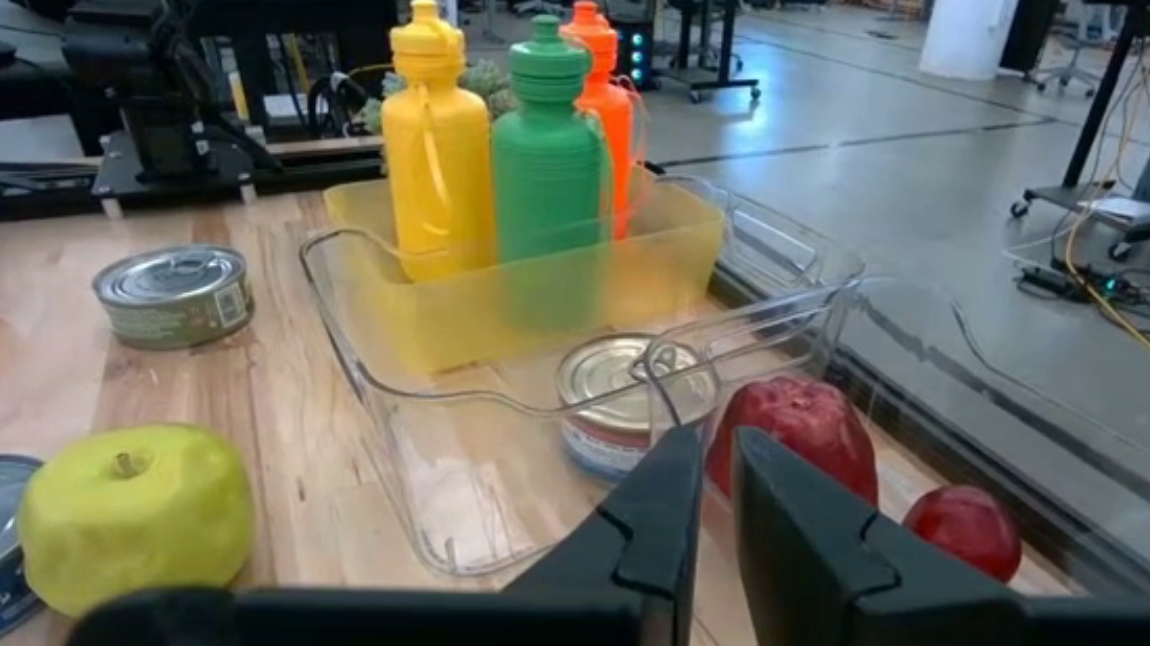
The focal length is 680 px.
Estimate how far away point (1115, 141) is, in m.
3.348
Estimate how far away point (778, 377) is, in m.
0.290
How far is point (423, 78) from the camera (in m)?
0.446
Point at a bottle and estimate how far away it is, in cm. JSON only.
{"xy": [615, 101], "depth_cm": 50.4}
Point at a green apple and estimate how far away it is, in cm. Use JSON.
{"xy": [136, 521], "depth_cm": 24.1}
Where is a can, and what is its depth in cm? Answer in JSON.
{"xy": [174, 291], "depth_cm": 42.8}
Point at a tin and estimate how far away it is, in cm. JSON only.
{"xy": [605, 431], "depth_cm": 32.8}
